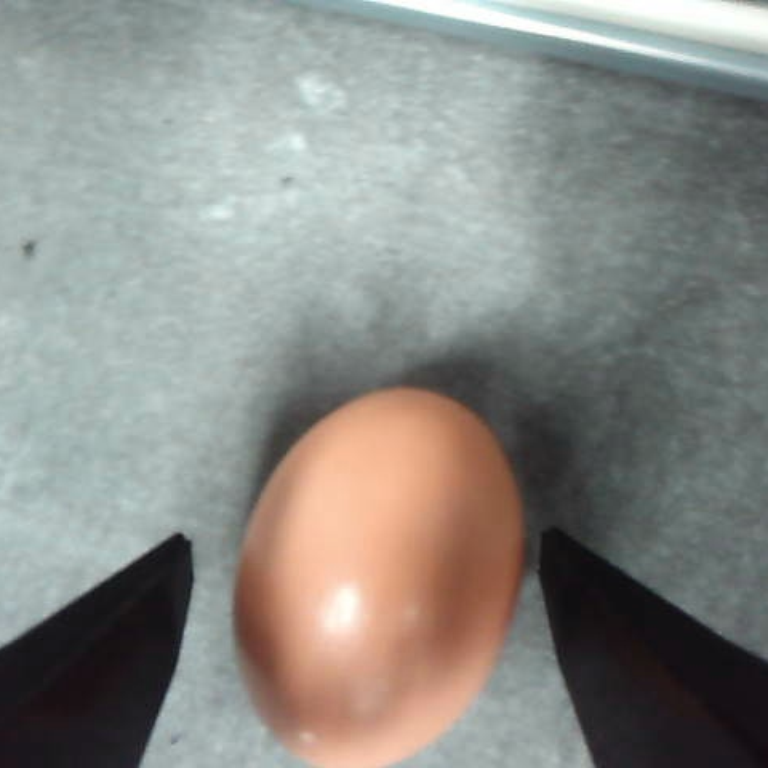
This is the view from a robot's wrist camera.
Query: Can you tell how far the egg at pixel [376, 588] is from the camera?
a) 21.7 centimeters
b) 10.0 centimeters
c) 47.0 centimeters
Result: b
